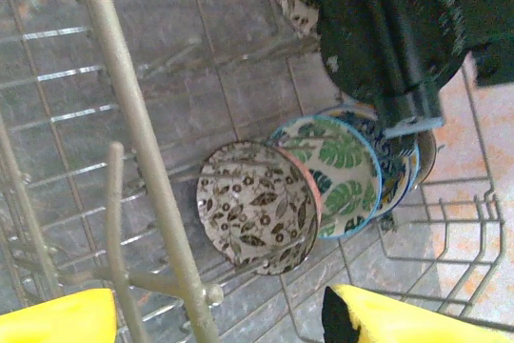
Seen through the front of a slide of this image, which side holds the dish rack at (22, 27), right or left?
Left
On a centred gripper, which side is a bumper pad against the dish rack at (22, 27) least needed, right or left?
Right
